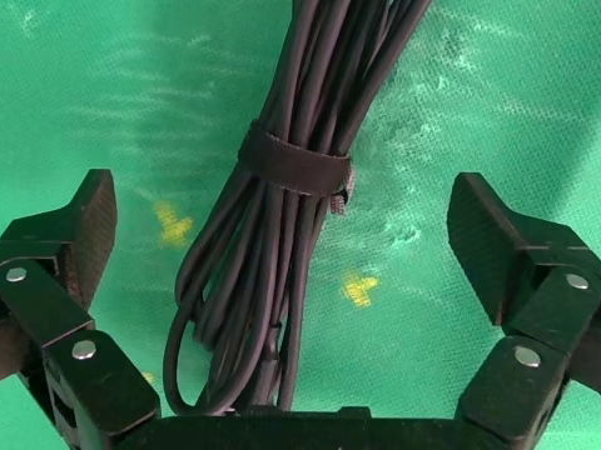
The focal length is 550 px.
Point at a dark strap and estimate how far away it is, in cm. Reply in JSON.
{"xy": [294, 161], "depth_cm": 13.7}
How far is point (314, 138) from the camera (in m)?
0.143
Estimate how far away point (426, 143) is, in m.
0.162
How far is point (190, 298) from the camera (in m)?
0.160
